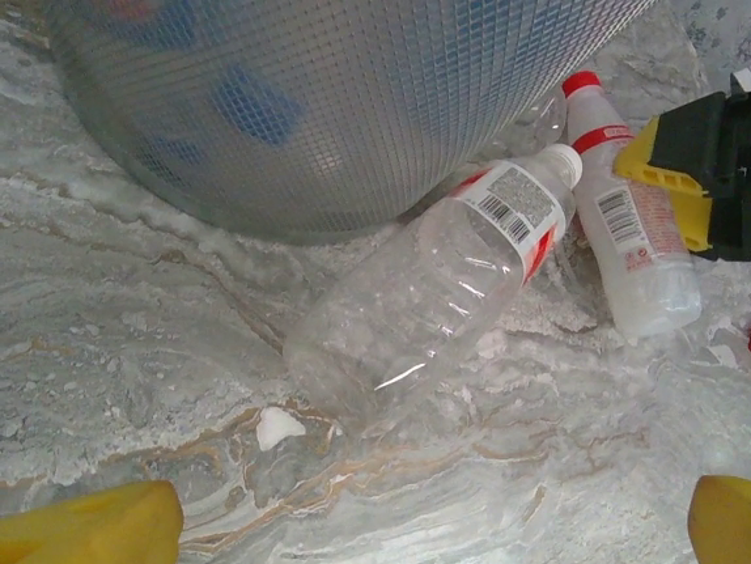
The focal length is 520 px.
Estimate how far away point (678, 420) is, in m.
0.365
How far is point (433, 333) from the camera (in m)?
0.218
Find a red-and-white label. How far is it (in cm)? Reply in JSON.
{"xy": [504, 193], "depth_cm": 26.1}
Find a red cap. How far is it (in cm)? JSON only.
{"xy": [585, 81], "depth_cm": 40.0}
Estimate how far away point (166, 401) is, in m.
0.213
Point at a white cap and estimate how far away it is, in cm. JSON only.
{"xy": [563, 151], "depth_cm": 32.7}
